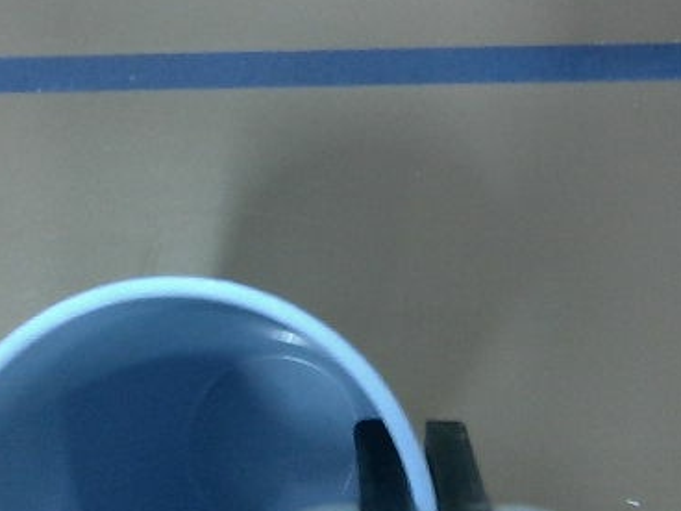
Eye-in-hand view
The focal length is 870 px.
Prompt: Give me the range from the camera to the cup at pixel <145, 476>.
Response: about 21cm

Prompt: Quick one: depth of pixel <306, 13>?
Response: about 24cm

Prompt: Which is closer to the camera if you compare pixel <180, 315> and pixel <617, 143>?
Response: pixel <180, 315>

Prompt: Is pixel <371, 121> less than 40cm from the camera? Yes or no?
Response: yes

Prompt: I'd like to know the distance between the cup at pixel <145, 476> and pixel <306, 13>.
Response: about 13cm

Prompt: Estimate, in the real 3D scene, the distance from pixel <180, 315> to pixel <617, 143>.
Response: about 13cm

